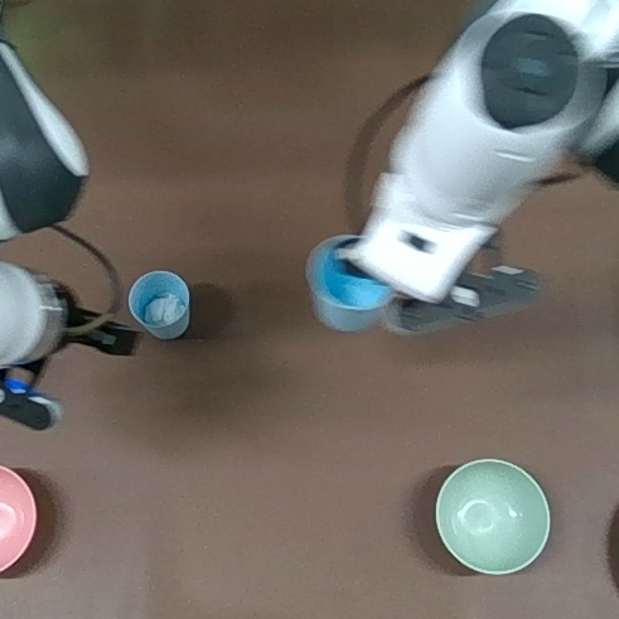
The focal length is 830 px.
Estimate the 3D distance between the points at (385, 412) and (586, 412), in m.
0.258
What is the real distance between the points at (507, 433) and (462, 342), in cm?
13.2
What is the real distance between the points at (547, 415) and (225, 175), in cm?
55.3
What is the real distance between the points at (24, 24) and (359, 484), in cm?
87.4
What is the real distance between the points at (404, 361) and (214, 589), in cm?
37.7
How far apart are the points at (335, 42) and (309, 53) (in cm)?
4.6
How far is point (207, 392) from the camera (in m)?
1.092
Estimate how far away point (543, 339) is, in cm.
109.8
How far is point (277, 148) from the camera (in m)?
1.215
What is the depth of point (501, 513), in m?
1.023
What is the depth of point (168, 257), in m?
1.159
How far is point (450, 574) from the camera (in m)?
1.003
